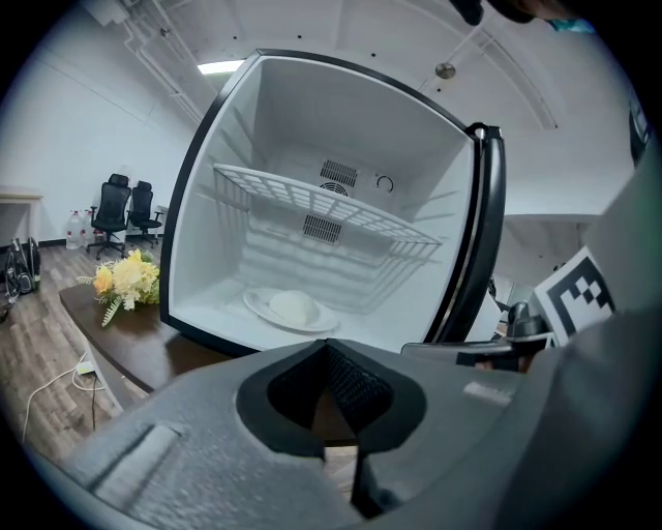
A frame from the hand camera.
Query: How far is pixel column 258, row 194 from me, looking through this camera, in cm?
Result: 29.2 centimeters
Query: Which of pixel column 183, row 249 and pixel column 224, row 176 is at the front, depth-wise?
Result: pixel column 183, row 249
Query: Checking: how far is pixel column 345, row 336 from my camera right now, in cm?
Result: 26.5 centimeters
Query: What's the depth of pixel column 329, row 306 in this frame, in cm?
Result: 38.2 centimeters
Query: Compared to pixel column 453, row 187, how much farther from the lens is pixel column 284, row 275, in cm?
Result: 17.1 centimeters
